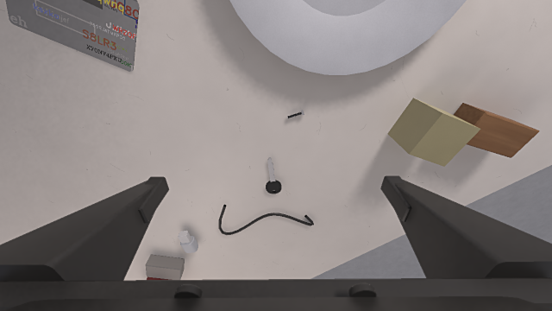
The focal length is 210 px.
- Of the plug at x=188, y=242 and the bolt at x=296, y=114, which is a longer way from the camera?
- The plug lies farther out.
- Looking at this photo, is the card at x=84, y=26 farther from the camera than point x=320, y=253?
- no
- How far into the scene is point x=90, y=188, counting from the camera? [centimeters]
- About 24.5 centimeters from the camera.
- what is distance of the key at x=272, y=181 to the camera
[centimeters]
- I'd estimate 24.1 centimeters.
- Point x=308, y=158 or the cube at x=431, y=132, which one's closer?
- The cube at x=431, y=132 is nearer the lens.
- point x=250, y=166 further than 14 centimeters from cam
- yes
